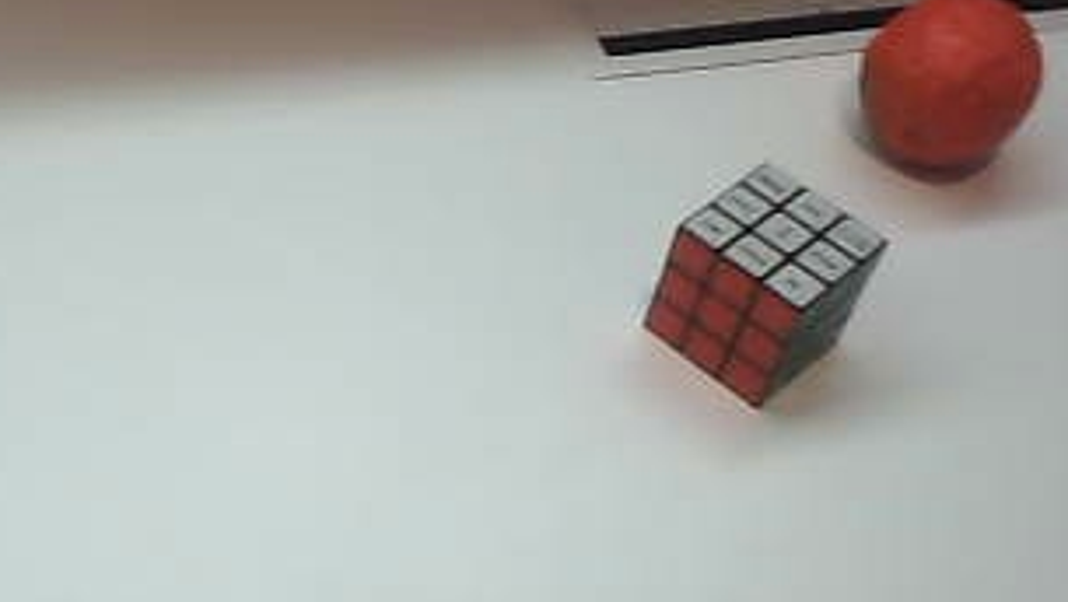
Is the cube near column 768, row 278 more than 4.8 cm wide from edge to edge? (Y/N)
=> Y
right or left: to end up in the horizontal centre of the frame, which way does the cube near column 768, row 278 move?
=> left
